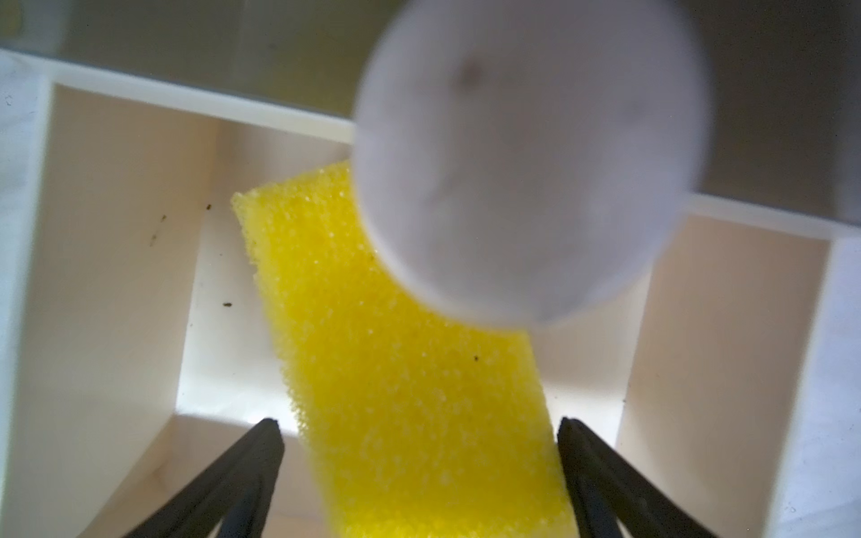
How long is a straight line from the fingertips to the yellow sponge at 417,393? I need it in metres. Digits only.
0.023

